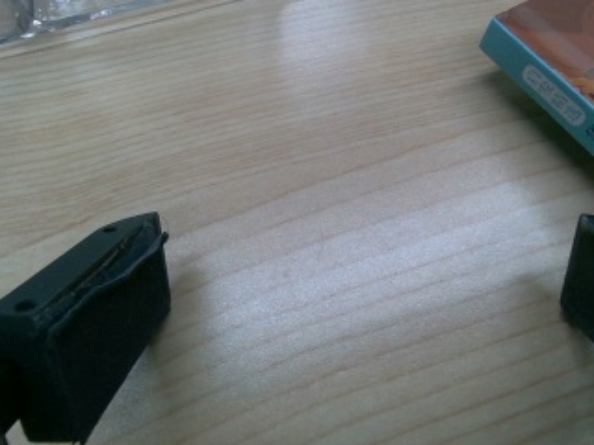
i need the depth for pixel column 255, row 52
13.0 cm from the camera.
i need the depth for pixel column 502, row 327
9.0 cm from the camera.
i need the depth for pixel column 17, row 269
10.5 cm from the camera.
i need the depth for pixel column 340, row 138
11.4 cm from the camera.
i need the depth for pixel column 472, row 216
10.2 cm from the camera.
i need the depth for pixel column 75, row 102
12.6 cm from the camera.
